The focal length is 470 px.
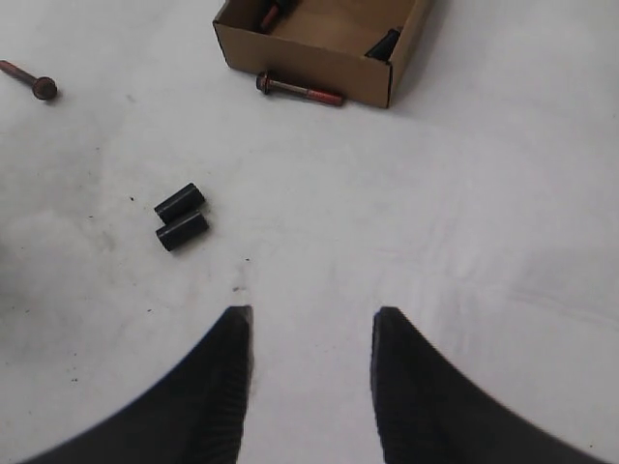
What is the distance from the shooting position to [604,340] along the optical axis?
296 millimetres

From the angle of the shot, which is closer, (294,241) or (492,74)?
(294,241)

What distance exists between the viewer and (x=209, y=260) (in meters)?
0.340

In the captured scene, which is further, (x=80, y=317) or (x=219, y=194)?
(x=219, y=194)

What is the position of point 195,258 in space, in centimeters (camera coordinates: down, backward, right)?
(3.4, -34.2, -8.6)

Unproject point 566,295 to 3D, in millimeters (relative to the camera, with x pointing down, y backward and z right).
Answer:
(55, -310, 164)

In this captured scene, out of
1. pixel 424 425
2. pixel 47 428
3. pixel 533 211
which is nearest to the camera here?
pixel 424 425

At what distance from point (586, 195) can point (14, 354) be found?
1.350 ft

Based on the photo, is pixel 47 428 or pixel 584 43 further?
pixel 584 43

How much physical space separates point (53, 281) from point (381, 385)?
1.001ft

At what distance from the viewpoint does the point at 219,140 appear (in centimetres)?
38.8

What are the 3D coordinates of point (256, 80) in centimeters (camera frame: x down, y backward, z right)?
(-11.0, -39.7, -4.8)

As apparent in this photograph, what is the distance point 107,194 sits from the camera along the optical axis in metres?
0.372

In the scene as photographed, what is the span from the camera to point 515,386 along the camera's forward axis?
0.288m

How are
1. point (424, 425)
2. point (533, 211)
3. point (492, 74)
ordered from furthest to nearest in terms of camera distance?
point (492, 74)
point (533, 211)
point (424, 425)

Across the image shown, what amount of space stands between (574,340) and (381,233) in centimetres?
13.8

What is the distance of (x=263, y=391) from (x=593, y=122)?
316mm

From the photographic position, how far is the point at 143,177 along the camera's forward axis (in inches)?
14.83

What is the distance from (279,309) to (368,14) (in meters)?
0.285

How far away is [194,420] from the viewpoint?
69 millimetres

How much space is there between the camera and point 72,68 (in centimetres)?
43.7

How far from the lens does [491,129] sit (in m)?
0.373

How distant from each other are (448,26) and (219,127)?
0.224 metres
